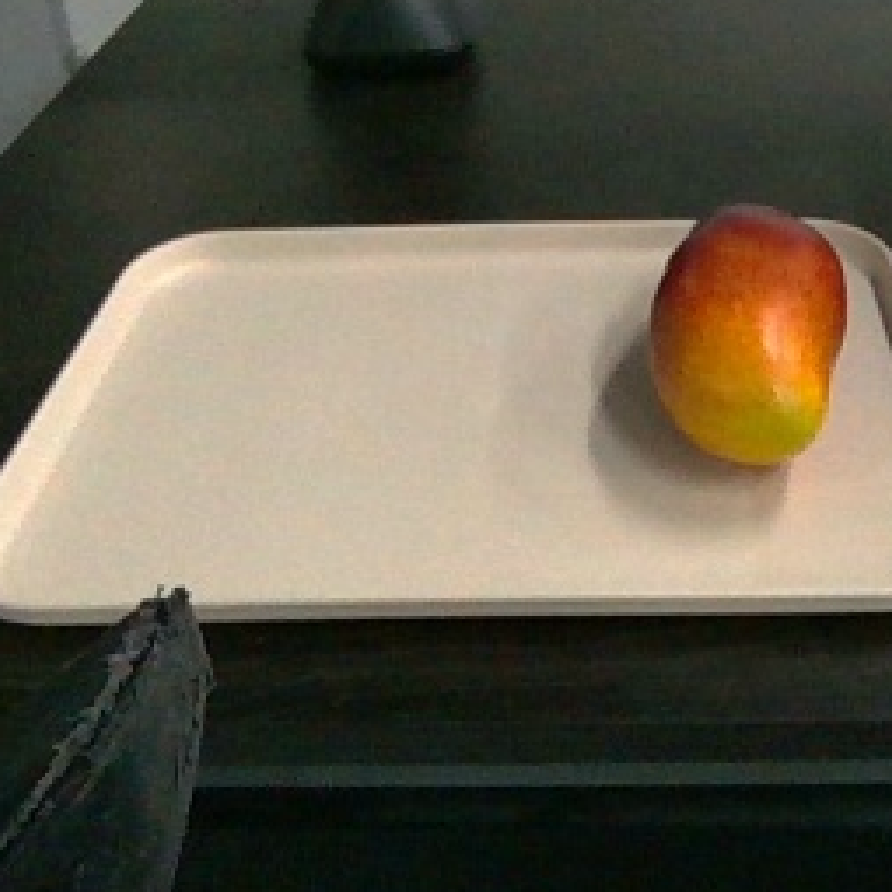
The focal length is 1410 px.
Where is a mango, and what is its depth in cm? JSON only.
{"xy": [750, 337], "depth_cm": 42.8}
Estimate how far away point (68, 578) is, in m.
0.417
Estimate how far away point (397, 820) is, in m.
0.377
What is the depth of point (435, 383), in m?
0.499
